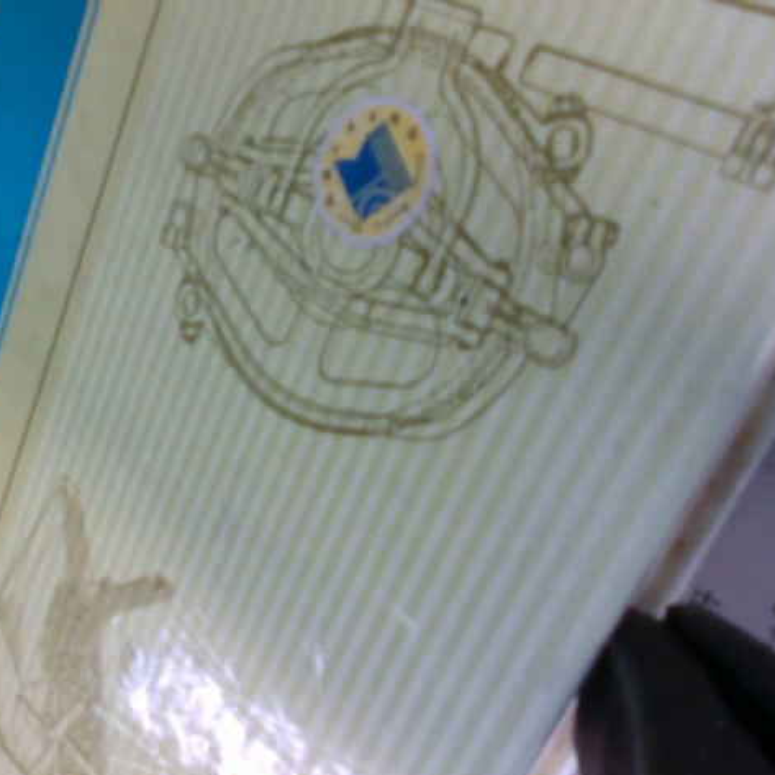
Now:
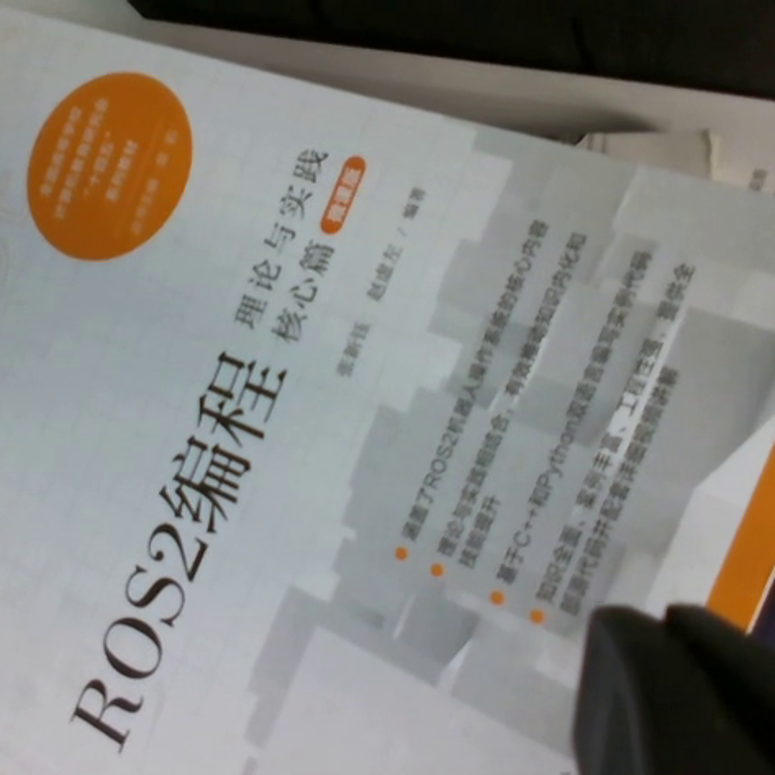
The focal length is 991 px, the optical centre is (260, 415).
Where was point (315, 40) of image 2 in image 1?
out of view
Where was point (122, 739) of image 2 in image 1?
out of view
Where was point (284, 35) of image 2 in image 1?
out of view
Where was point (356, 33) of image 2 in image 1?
out of view
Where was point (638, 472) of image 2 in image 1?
out of view
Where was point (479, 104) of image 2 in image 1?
out of view
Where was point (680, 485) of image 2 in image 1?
out of view
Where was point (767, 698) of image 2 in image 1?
on the gripper
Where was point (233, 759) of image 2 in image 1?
out of view
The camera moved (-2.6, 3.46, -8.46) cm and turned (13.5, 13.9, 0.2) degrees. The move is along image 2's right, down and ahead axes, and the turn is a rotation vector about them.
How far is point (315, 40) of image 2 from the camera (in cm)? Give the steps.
Same point in image 1: out of view, so can't triangulate
Depth by eye ≈ 33.7 cm
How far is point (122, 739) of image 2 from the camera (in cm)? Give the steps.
Same point in image 1: out of view, so can't triangulate
Depth by eye ≈ 23.7 cm
